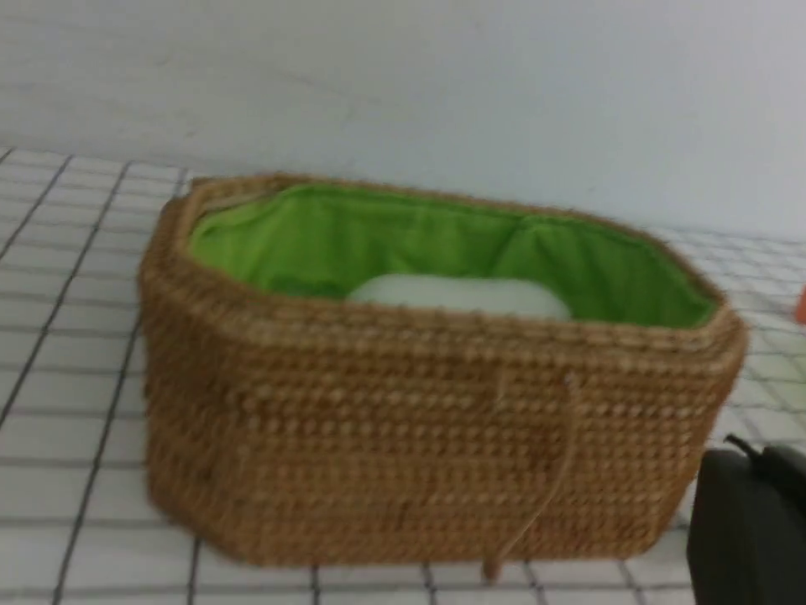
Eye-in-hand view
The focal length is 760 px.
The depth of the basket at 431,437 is 28.4 centimeters.
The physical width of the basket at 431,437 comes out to 23.4 centimeters.
